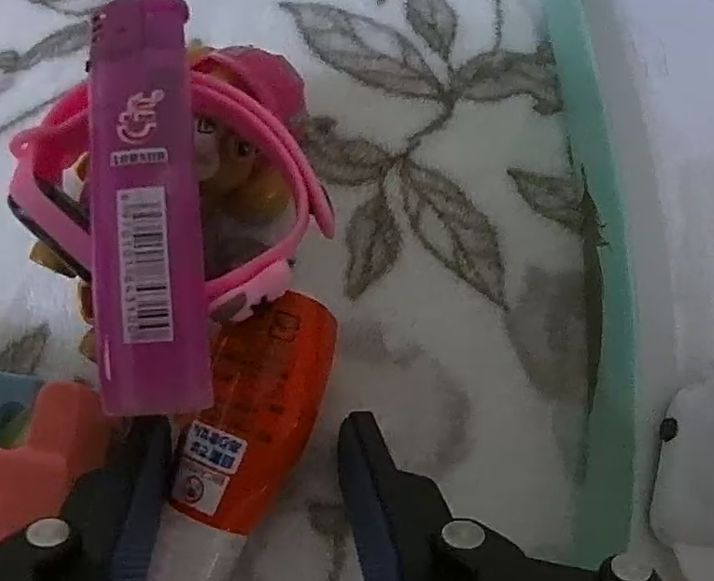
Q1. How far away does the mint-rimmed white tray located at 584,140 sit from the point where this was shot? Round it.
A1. 6 inches

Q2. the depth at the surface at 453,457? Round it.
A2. 5 inches

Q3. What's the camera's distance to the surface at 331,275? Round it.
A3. 6 inches

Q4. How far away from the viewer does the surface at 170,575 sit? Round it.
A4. 4 inches

